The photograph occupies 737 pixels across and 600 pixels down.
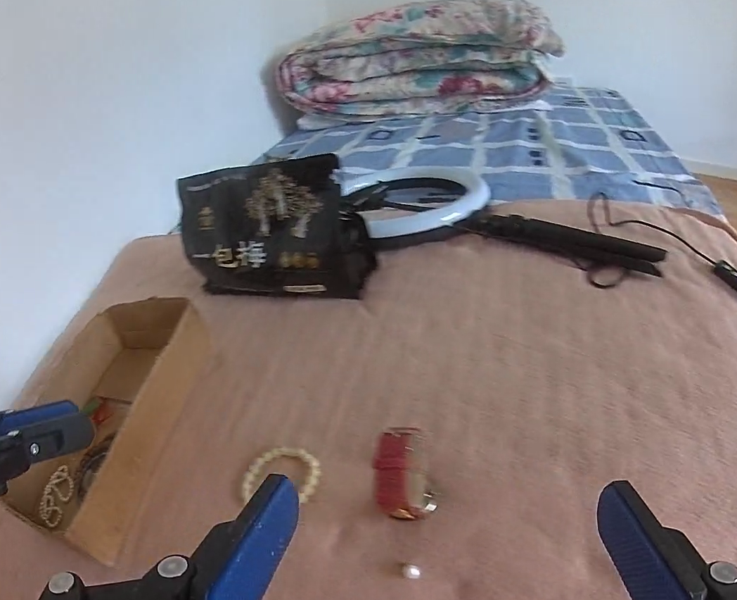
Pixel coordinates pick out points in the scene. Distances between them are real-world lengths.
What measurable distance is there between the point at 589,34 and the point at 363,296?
54.99 inches

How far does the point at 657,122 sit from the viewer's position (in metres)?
1.26

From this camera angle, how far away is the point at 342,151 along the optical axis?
3.086ft

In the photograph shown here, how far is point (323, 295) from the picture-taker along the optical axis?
18.24 inches

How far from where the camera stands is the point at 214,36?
887mm

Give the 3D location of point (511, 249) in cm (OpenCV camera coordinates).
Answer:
(16.0, -6.0, 47.0)

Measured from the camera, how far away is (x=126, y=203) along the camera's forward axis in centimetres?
73.1

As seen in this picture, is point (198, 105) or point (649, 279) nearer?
point (649, 279)

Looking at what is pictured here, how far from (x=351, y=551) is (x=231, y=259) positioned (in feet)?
1.17

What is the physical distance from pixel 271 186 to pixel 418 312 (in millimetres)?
200

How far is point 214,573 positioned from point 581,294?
404 mm

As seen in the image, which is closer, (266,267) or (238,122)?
(266,267)

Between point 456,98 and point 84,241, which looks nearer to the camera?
point 84,241

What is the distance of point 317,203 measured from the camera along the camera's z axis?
0.42 meters

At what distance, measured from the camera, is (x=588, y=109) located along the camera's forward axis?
3.313ft

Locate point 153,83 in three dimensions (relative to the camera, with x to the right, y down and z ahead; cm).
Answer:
(-46.3, -45.9, 74.5)

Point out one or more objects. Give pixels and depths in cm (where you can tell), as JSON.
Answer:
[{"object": "bracelet", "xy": [283, 470]}, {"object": "watch", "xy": [402, 477], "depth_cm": 22.6}, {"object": "small pearl", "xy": [413, 570], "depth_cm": 21.9}, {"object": "ring light", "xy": [427, 203]}]

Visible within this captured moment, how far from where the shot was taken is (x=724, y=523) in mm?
178
